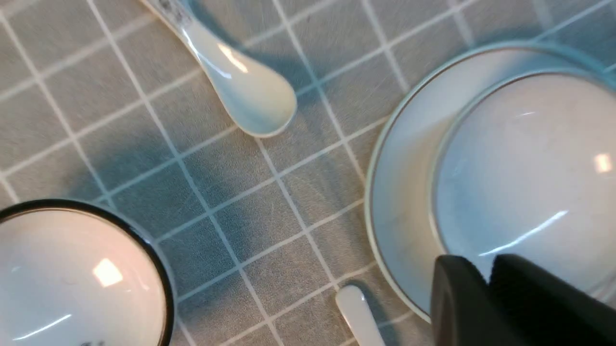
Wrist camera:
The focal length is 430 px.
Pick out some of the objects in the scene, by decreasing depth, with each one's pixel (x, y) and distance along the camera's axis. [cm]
1. white utensil handle: [351, 301], 28.3 cm
2. white bowl: [527, 170], 28.2 cm
3. white plate: [404, 244], 27.1 cm
4. white ceramic spoon: [260, 101], 25.8 cm
5. white bowl: [72, 273], 24.9 cm

